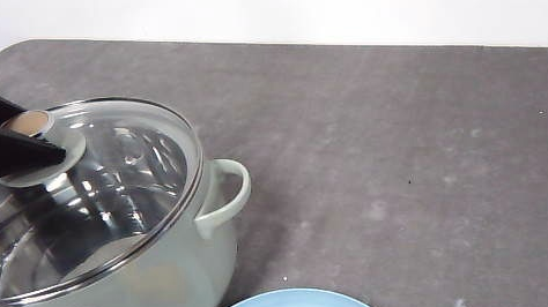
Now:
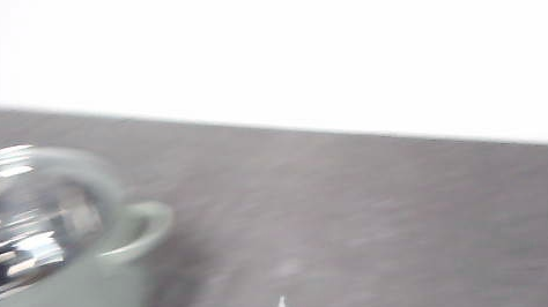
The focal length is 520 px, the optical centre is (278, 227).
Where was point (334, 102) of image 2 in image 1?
[413, 12]
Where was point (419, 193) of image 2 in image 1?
[517, 118]
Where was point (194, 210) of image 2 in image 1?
[269, 149]
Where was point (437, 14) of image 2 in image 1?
out of view
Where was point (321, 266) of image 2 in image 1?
[412, 208]
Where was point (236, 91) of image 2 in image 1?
[301, 6]
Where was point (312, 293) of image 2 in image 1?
[405, 240]
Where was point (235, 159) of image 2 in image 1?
[306, 87]
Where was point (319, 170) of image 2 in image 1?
[400, 95]
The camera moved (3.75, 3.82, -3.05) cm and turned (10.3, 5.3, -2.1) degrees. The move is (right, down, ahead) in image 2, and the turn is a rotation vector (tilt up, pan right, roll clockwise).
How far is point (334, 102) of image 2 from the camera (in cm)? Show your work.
Same point in image 1: (413, 12)
Lens distortion: small
Corrected for the turn = (413, 12) rotated by (-10.3, -5.3, 2.1) degrees = (362, 122)
Parallax in x = 362 - 334 = 28 px
Pixels from centre = 362 - 278 = 84 px
Depth = (focal length * move right - pixels from centre * move ahead) / parallax = (520 * 3.75 - 84 * (-3.05)) / 28 = (1950 - (-256.2)) / 28 = 2206.2 / 28 = 78.8 cm
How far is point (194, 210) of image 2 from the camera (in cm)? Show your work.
Same point in image 1: (269, 149)
Lens distortion: small
Corrected for the turn = (269, 149) rotated by (-10.3, -5.3, 2.1) degrees = (222, 242)
Parallax in y = 242 - 210 = 32 px
Pixels from centre = 242 - 227 = 15 px
Depth = (focal length * move down - pixels from centre * move ahead) / parallax = (520 * 3.82 - 15 * (-3.05)) / 32 = (1986.4 - (-45.75)) / 32 = 2032.15 / 32 = 63.5 cm
